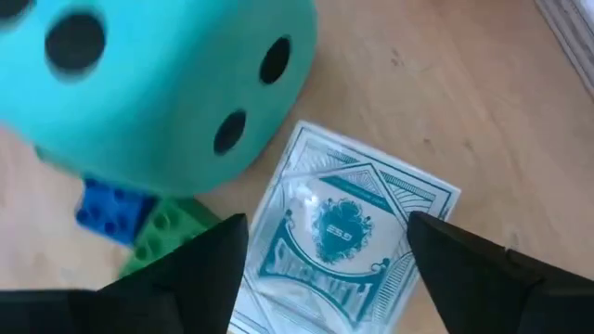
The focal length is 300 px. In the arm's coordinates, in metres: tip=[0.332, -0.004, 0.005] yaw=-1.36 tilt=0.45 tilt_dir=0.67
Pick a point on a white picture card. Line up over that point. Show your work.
White picture card: at (343, 231)
Where the gripper would land: (331, 218)
Gap right in the image ≈ 0.005 m
Gap up in the image ≈ -0.005 m
Image right, in the arm's axes = (cos(yaw), sin(yaw)) = (cos(-1.36), sin(-1.36)) = (0.209, -0.978)
Image up, in the arm's axes = (-sin(yaw), cos(yaw)) = (0.978, 0.209)
Move = gap right · image right + gap up · image up = 0.005 · (0.209, -0.978) + (-0.005) · (0.978, 0.209) = (-0.004, -0.006) m
New position = tip + move = (0.332, -0.004) + (-0.004, -0.006) = (0.328, -0.010) m
Distance to move = √((-0.004)² + (-0.006)²) = 0.007 m
Already lined up (within 0.02 m)? 0.007 < 0.02, so yes
